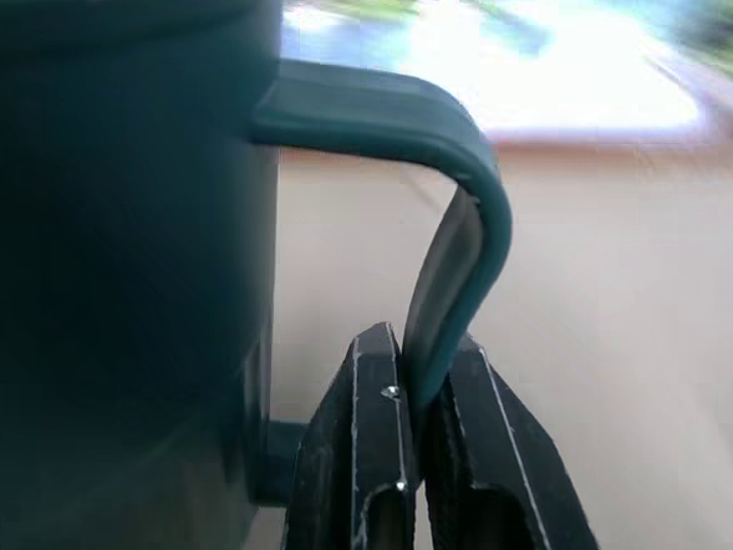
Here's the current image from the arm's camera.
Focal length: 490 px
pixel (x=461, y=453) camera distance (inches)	2.4
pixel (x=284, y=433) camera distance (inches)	3.9
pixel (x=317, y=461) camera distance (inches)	2.4
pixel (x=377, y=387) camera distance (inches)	2.7
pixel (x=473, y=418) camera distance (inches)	2.6
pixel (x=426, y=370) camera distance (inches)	2.7
